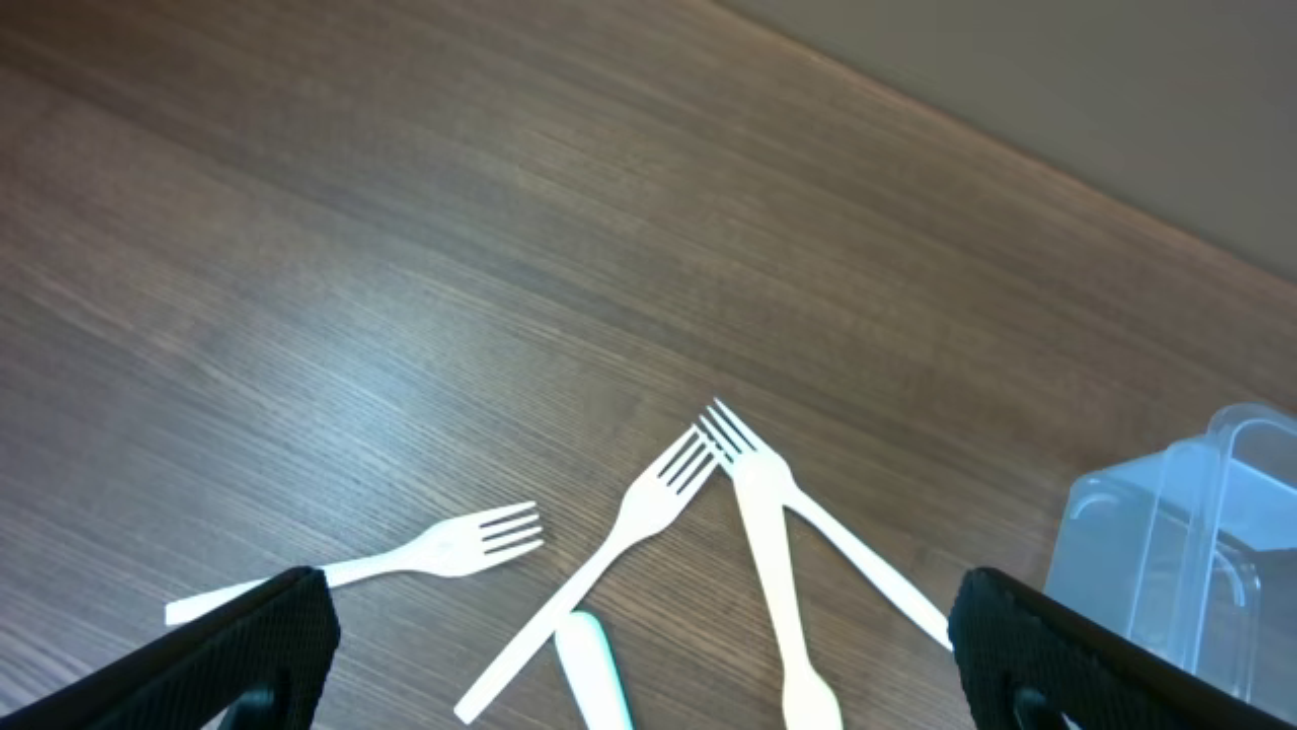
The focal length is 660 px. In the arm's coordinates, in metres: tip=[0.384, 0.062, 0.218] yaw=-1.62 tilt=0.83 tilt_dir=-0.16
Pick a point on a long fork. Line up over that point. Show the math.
Long fork: pixel (655, 499)
Where the gripper would land: (585, 611)
Gap right in the image ≈ 0.033 m
Gap up in the image ≈ 0.053 m
Image right, in the arm's axes = (cos(yaw), sin(yaw)) = (cos(-1.62), sin(-1.62)) = (-0.049, -0.999)
Image up, in the arm's axes = (-sin(yaw), cos(yaw)) = (0.999, -0.049)
Move = gap right × image right + gap up × image up = 0.033 × (-0.049, -0.999) + 0.053 × (0.999, -0.049) = (0.051, -0.036) m
New position = tip + move = (0.384, 0.062) + (0.051, -0.036) = (0.435, 0.026) m
Length of the move = √(0.051² + (-0.036)²) = 0.062 m
Lined up before moving (within 0.02 m)? 0.062 ≥ 0.02, so no
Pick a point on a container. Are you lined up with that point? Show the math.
Container: pixel (1172, 568)
Where the gripper would land: (585, 611)
Gap right in the image ≈ 0.235 m
Gap up in the image ≈ 0.017 m
Image right, in the arm's axes = (cos(yaw), sin(yaw)) = (cos(-1.62), sin(-1.62)) = (-0.049, -0.999)
Image up, in the arm's axes = (-sin(yaw), cos(yaw)) = (0.999, -0.049)
Move = gap right × image right + gap up × image up = 0.235 × (-0.049, -0.999) + 0.017 × (0.999, -0.049) = (0.005, -0.236) m
New position = tip + move = (0.384, 0.062) + (0.005, -0.236) = (0.389, -0.174) m
Length of the move = √(0.005² + (-0.236)²) = 0.236 m
Lined up (within 0.02 m)? 0.236 ≥ 0.02, so no
